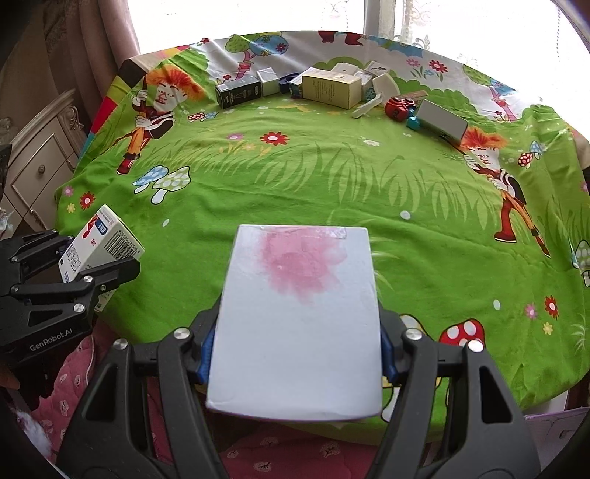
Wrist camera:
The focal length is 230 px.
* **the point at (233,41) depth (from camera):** 42 cm.
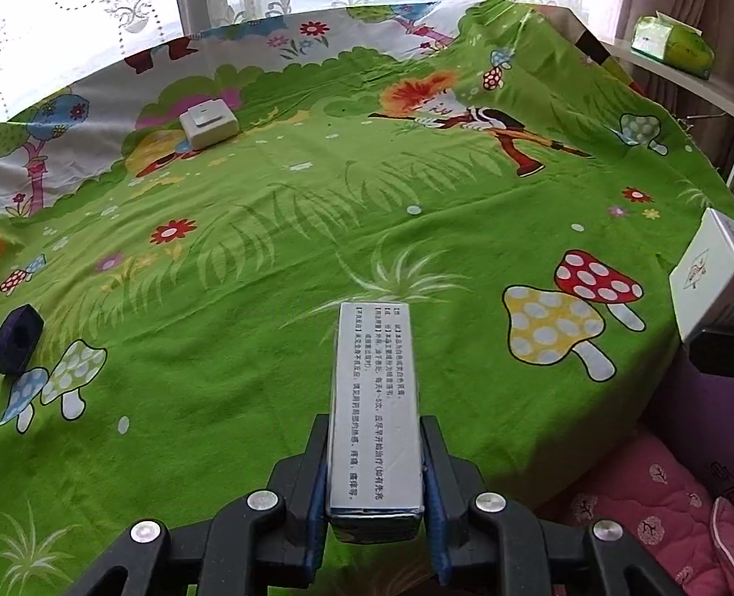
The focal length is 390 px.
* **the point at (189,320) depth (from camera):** 22 cm.
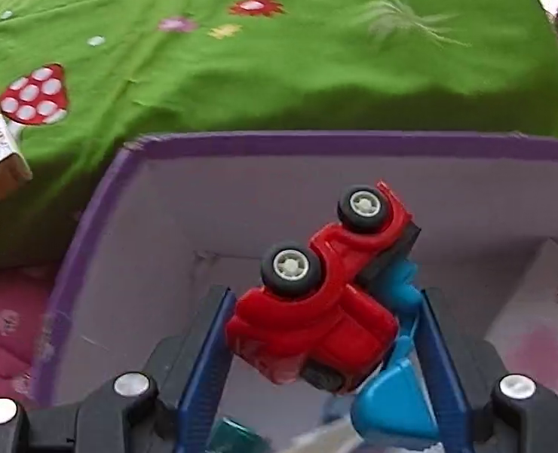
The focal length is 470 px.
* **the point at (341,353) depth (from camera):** 10 cm.
